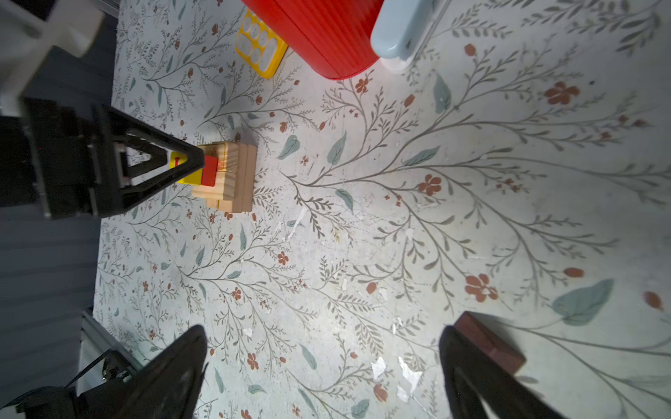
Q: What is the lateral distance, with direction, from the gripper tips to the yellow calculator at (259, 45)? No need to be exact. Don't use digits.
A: left by seven centimetres
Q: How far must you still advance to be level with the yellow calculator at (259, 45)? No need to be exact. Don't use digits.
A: twenty-six centimetres
